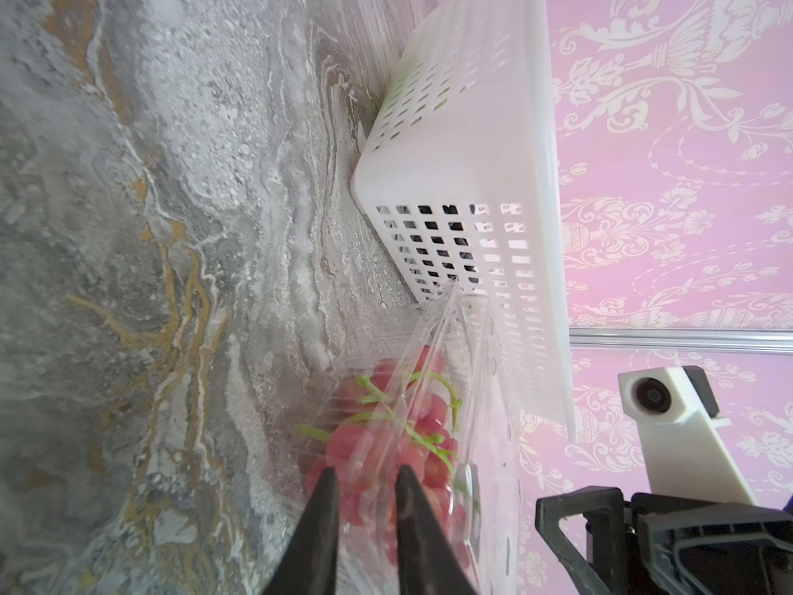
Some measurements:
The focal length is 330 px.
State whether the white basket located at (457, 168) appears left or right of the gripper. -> Right.
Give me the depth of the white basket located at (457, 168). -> 14.3 cm.
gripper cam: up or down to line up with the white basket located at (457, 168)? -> Up.
